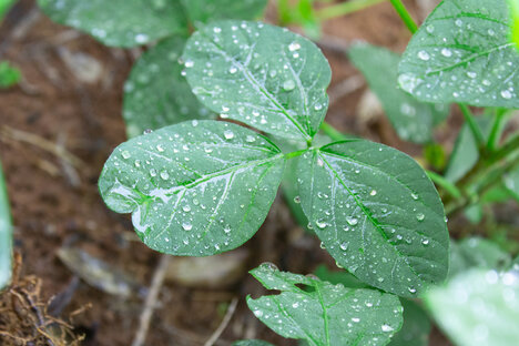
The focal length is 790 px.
Width of the green leaf at (194, 185) please. Roughly is fine.
Answer: 4 cm
Need depth of the small stick at (143, 323) from the camera. Roughly is fine.
Answer: 35 cm
